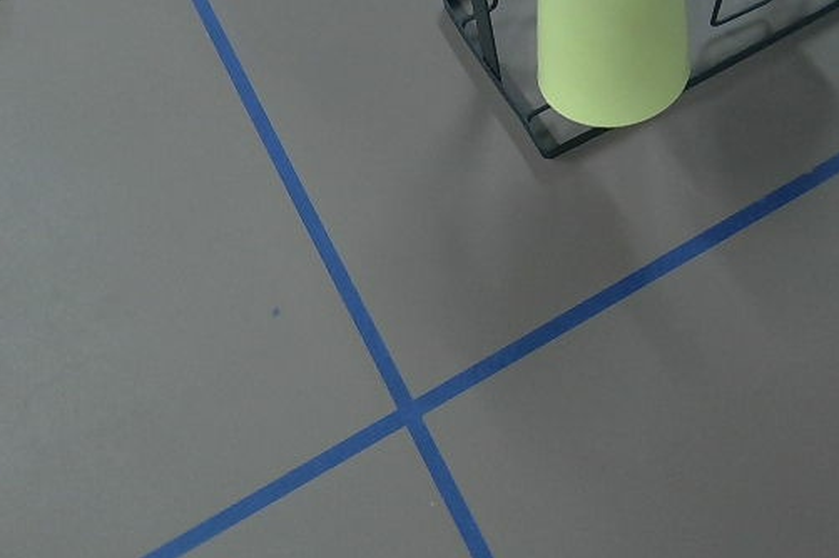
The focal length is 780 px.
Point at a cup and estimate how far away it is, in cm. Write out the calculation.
Position in the image: (612, 27)
Opposite edges: (538, 10), (684, 10)
Span in pixels = 684 - 538 = 146 px
Physical span ≈ 6.4 cm
Distance from the camera = focal length * physical span / span in pixels = 780 * 6.4 / 146 = 34.2 cm
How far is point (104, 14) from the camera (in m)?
0.540
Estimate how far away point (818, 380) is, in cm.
42.2
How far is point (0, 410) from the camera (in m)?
0.469
